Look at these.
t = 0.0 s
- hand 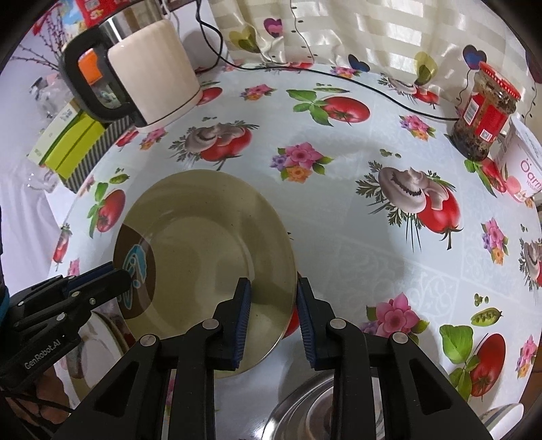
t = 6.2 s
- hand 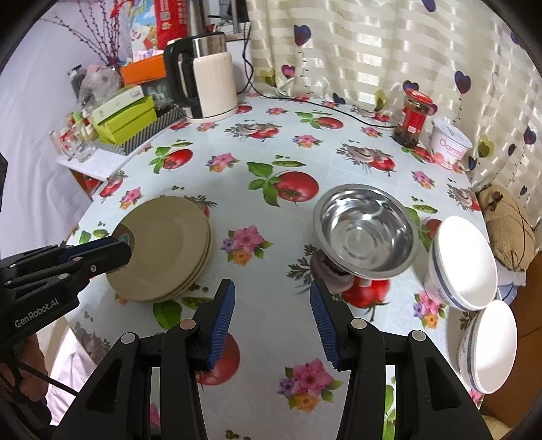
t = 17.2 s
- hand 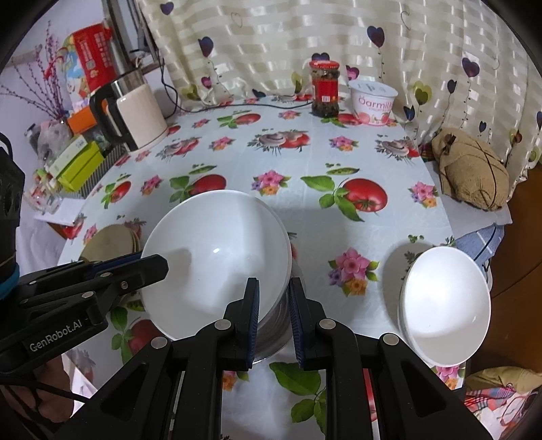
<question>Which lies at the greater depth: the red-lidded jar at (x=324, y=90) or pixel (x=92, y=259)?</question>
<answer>The red-lidded jar at (x=324, y=90)</answer>
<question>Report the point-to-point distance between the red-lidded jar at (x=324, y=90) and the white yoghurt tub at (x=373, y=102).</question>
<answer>0.106 m</answer>
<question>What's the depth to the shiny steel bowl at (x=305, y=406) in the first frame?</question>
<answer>0.112 m</answer>
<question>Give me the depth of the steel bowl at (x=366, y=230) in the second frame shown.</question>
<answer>0.252 m</answer>
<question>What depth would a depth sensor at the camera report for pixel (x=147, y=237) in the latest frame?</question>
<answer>0.286 m</answer>
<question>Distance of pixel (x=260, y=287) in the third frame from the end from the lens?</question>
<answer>0.122 m</answer>
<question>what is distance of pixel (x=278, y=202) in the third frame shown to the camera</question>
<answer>0.285 m</answer>
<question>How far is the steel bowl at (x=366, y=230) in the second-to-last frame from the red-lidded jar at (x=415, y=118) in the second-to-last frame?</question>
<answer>0.310 m</answer>
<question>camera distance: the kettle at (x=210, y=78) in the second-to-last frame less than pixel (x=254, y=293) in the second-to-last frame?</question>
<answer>No</answer>
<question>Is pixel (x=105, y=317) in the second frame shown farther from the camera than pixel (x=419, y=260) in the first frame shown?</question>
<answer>Yes</answer>
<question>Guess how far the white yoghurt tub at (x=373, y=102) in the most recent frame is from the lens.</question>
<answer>0.333 m</answer>
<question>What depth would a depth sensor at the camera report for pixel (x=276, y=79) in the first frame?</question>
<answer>0.290 m</answer>
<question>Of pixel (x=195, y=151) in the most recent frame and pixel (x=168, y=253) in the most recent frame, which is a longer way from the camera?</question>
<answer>Pixel (x=195, y=151) in the most recent frame</answer>
